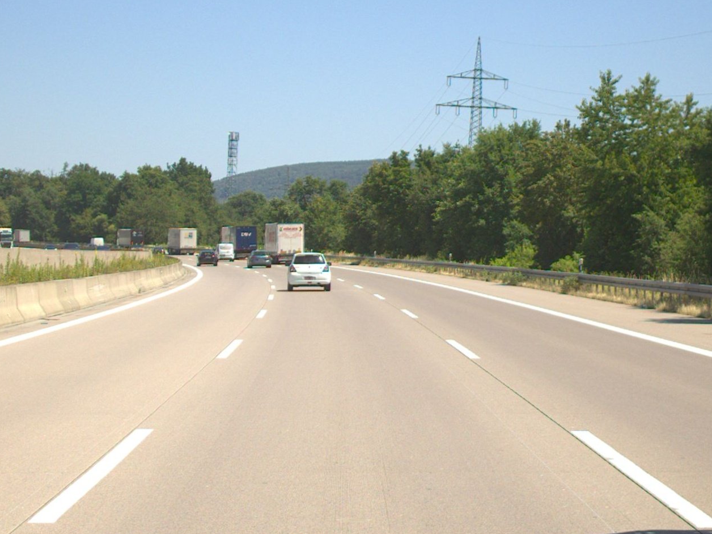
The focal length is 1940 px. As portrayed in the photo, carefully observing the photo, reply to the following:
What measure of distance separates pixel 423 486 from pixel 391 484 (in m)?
0.23

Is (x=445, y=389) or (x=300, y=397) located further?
(x=445, y=389)

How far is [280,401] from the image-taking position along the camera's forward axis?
20.4m

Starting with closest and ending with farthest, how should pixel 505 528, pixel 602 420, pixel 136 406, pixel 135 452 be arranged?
pixel 505 528 → pixel 135 452 → pixel 602 420 → pixel 136 406

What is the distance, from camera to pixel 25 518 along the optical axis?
11.3 m

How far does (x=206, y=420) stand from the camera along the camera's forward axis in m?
18.0

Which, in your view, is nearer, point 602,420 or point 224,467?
point 224,467

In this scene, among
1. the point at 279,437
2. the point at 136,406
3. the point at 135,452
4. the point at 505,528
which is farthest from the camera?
the point at 136,406

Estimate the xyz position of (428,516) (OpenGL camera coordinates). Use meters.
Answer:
(0.43, -1.47, -11.53)

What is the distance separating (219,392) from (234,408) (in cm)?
211

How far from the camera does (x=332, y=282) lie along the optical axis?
74.3m

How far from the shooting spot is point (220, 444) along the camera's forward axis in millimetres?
15904

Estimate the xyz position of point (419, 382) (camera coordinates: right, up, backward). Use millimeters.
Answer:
(773, -1397, -23600)

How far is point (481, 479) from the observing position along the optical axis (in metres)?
13.4

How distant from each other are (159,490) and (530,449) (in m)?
3.90

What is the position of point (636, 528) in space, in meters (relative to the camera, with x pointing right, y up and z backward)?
(1.61, -1.49, -11.11)

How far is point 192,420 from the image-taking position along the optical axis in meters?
18.0

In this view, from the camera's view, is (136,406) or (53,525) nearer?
(53,525)

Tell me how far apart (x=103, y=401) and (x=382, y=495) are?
27.5 ft

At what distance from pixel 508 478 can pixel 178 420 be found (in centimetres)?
515

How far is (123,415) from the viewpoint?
1861cm

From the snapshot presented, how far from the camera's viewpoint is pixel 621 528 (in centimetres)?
1112

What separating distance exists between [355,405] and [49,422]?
136 inches
